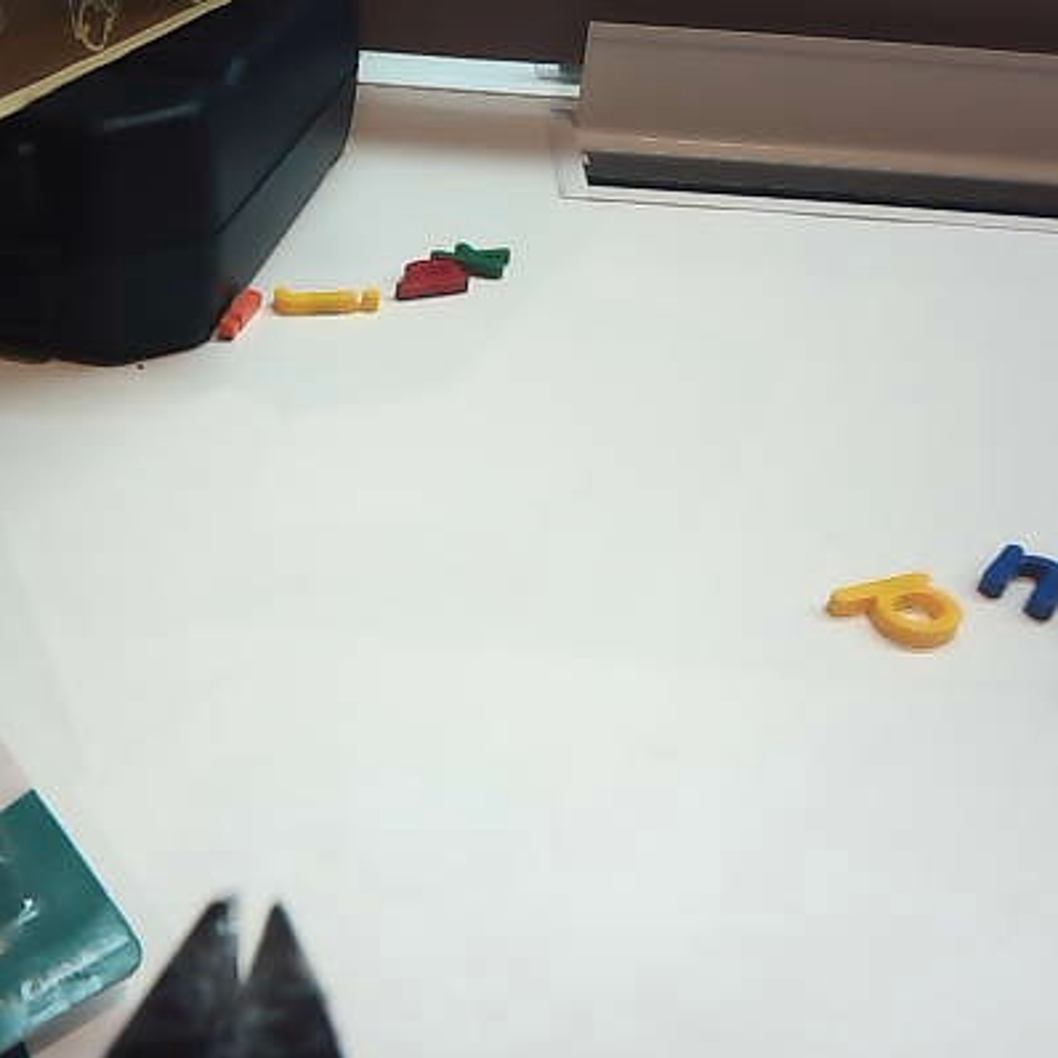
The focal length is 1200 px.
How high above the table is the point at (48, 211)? ~2.3 inches
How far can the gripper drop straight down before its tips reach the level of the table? ~5.2 inches
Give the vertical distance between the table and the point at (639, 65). ~1.4 inches
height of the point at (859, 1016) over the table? ~0.0 inches
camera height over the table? ~8.6 inches
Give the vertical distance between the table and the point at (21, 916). ~0.6 inches
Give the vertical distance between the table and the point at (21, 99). ~3.6 inches
